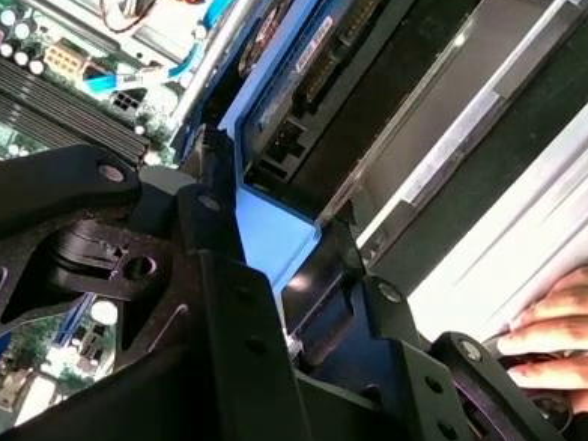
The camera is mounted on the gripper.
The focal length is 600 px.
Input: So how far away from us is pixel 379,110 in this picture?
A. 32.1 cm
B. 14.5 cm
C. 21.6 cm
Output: B. 14.5 cm
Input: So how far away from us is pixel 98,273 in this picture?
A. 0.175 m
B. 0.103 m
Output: B. 0.103 m
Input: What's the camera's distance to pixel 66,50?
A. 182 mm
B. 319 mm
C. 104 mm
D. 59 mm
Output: B. 319 mm
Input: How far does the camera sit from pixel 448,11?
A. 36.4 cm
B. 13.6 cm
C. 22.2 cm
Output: B. 13.6 cm
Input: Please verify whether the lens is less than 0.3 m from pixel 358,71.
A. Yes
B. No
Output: A. Yes
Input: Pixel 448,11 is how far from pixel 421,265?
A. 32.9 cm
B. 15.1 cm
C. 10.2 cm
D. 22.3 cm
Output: C. 10.2 cm
